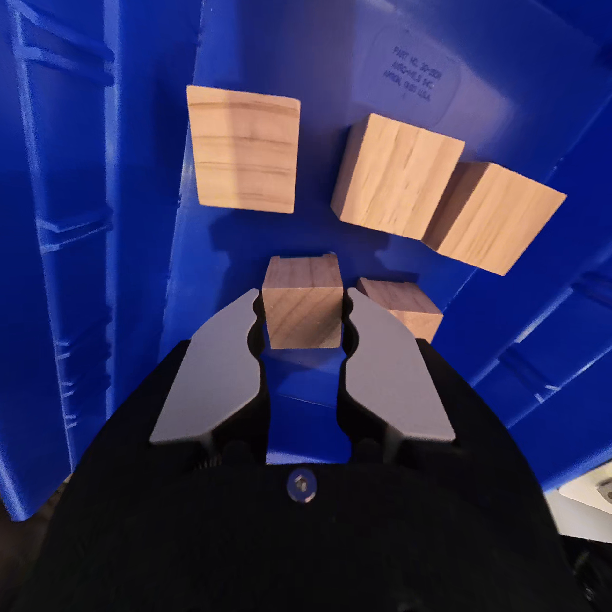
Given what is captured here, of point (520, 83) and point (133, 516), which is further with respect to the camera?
point (520, 83)

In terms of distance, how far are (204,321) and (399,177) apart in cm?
14.9

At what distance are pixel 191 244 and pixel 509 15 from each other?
0.181 meters

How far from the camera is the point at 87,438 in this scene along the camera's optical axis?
140 mm

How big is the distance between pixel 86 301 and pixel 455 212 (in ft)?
0.516

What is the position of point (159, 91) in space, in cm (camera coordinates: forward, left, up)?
(9.7, 5.5, 8.1)

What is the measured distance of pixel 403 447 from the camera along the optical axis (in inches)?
2.46

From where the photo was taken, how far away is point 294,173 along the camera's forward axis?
100 mm

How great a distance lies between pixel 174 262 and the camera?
0.159 metres

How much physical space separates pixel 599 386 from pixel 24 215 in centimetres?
20.2

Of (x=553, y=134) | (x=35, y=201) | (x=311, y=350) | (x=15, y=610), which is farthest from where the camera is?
(x=311, y=350)

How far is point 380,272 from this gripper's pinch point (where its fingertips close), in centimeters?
5.6

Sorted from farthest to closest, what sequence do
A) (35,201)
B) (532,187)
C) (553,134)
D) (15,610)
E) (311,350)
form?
(311,350), (553,134), (532,187), (35,201), (15,610)

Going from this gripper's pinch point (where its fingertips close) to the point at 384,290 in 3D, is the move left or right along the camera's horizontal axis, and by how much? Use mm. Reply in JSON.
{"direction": "right", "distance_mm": 48}

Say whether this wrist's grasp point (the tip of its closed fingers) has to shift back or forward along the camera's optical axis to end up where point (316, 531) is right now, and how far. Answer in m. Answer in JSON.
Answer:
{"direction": "back", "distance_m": 0.101}

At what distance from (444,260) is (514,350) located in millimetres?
63

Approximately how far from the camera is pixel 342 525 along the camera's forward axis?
45 mm

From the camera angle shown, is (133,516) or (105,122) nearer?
(133,516)

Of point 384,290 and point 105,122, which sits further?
point 384,290

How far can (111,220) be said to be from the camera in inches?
3.83

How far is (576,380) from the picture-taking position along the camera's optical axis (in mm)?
108

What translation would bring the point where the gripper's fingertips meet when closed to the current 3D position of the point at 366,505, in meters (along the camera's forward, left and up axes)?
(-0.098, -0.012, -0.043)

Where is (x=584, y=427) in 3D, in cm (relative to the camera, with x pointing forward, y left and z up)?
(10.3, -11.2, -4.9)

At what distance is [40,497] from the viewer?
0.121m

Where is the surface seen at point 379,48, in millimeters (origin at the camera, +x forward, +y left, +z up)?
(111, -32, 111)

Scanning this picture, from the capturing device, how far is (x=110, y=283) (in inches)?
4.37
